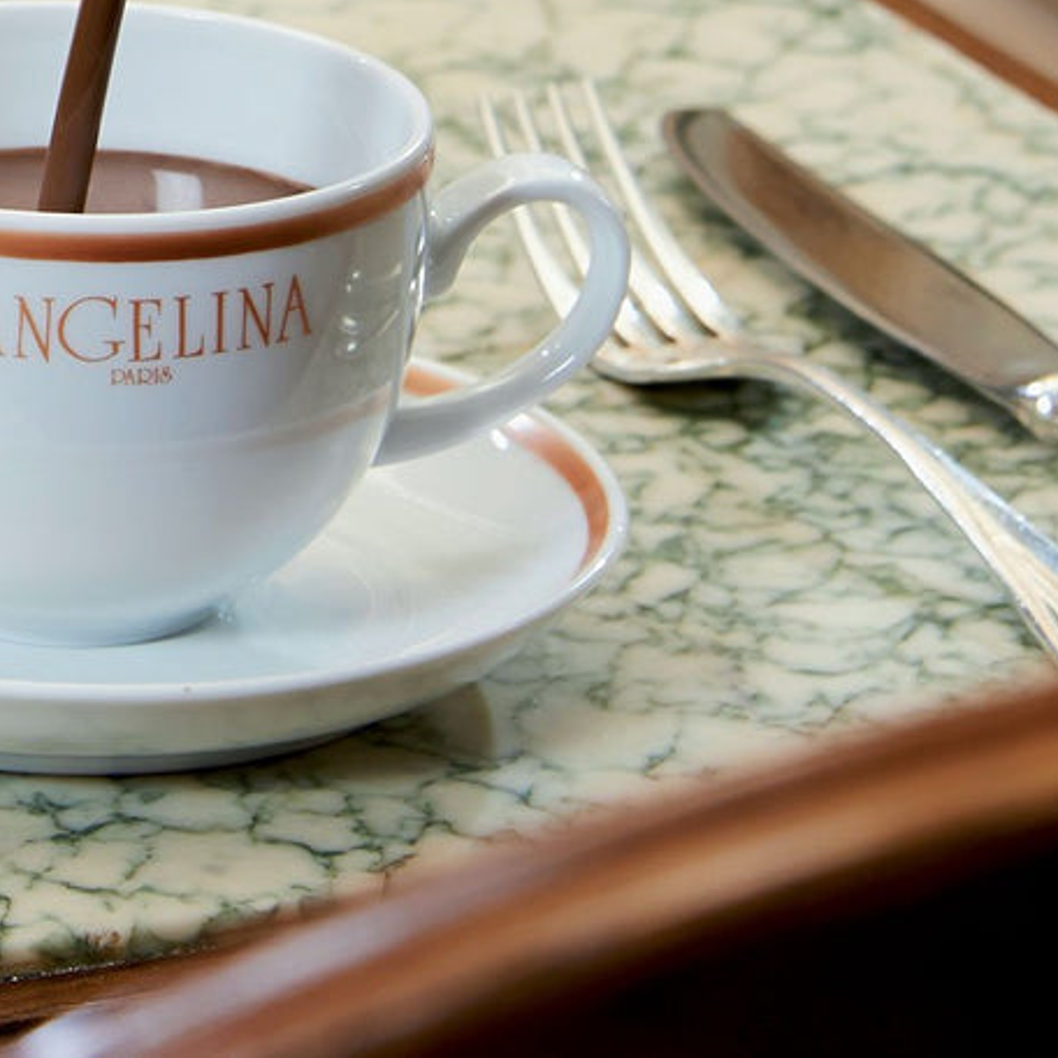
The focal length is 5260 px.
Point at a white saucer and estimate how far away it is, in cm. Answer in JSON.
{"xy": [33, 708], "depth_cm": 63.6}
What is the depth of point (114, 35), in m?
0.70
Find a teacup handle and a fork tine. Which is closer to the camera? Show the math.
Teacup handle: pixel (548, 351), depth ≈ 68.9 cm
Fork tine: pixel (655, 223), depth ≈ 80.5 cm
Depths: 68.9 < 80.5
Closer: teacup handle
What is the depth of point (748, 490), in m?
0.74
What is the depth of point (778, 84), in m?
0.89
